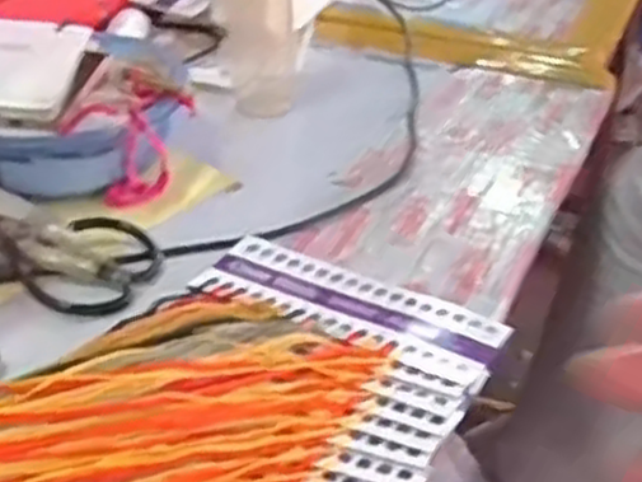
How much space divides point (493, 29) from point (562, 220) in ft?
2.32

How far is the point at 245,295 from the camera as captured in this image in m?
0.75

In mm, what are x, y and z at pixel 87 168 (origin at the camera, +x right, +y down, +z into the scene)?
(-198, -61, 840)

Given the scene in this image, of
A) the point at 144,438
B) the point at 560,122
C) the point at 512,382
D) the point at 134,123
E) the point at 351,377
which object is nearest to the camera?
the point at 144,438

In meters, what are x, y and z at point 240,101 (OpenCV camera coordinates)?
(-0.084, -0.147, 1.039)

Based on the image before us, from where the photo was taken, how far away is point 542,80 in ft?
3.57

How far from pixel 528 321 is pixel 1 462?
1.20m

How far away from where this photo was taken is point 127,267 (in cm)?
78.9

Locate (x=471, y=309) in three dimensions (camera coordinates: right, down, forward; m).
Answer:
(0.116, 0.053, 0.750)

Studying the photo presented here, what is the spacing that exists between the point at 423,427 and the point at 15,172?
0.42 metres

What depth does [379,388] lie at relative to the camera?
2.192 feet

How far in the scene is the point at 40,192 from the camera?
84.9 cm

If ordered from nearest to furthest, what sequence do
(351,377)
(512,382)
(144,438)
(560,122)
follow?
(144,438) < (351,377) < (560,122) < (512,382)

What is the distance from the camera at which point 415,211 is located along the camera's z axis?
86.2 centimetres

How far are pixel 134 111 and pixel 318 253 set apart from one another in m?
0.19

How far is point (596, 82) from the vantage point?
3.678ft

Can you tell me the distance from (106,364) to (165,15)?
2.018 feet

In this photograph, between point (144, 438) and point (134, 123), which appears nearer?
point (144, 438)

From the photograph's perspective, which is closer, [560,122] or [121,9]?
[560,122]

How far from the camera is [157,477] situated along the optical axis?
0.58 m

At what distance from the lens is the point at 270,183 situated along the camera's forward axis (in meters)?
0.96

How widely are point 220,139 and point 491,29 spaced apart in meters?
0.41

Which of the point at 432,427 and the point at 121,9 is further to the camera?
the point at 121,9
